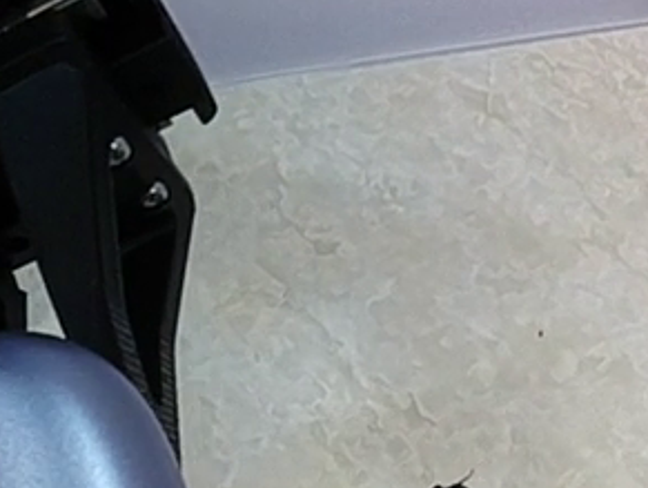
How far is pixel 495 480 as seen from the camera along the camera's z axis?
44.7 centimetres

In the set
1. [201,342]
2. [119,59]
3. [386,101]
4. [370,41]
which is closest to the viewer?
[119,59]

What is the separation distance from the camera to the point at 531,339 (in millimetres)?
505

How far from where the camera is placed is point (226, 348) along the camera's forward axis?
490 millimetres

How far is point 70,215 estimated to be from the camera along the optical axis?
0.410ft

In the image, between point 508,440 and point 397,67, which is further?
point 397,67

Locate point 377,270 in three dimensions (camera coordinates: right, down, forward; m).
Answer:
(0.037, 0.019, 0.532)

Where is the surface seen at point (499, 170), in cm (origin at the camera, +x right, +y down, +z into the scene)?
(14.0, -5.6, 59.3)

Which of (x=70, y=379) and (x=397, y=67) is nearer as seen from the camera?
(x=70, y=379)

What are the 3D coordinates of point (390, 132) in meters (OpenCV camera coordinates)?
(0.055, -0.089, 0.611)

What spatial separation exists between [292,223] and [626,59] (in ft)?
1.24

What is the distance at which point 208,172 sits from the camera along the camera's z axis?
1.893 ft

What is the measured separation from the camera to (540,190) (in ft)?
1.91

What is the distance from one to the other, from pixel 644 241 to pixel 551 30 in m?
0.30

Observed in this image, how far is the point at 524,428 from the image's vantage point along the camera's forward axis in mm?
468

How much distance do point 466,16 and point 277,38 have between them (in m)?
0.19

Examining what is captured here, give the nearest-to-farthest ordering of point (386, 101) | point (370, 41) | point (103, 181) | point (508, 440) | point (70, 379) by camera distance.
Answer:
point (70, 379)
point (103, 181)
point (508, 440)
point (386, 101)
point (370, 41)

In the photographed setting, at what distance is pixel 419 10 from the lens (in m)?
0.69

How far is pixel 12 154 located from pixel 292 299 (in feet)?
1.29

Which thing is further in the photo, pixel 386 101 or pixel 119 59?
pixel 386 101

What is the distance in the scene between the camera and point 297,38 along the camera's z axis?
2.212 ft

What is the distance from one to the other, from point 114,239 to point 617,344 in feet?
1.49

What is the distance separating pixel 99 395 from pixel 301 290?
42.8cm
